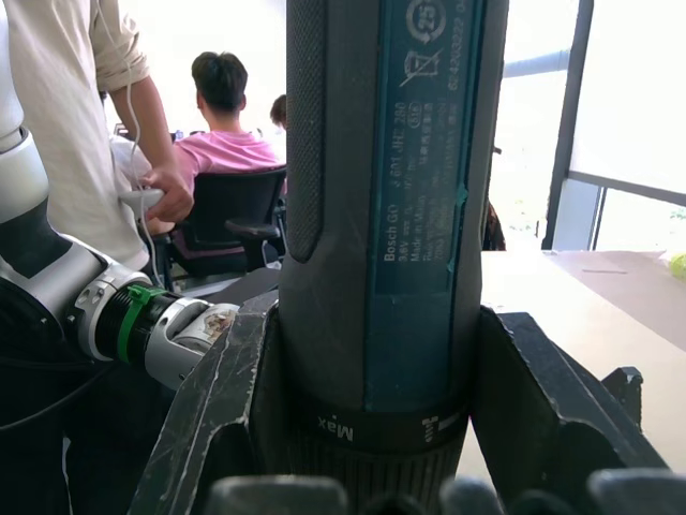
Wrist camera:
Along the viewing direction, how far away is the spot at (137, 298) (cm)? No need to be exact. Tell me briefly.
Maybe 29 centimetres.

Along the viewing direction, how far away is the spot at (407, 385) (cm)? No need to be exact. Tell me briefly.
Maybe 7 centimetres.

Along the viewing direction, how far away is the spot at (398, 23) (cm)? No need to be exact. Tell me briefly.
Maybe 6 centimetres.

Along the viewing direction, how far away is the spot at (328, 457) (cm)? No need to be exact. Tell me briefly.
Maybe 8 centimetres.

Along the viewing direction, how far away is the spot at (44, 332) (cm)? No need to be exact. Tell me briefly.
Maybe 28 centimetres.

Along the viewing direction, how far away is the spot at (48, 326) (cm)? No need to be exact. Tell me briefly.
Maybe 28 centimetres.

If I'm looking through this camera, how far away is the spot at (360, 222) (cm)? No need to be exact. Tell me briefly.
6 centimetres, roughly.

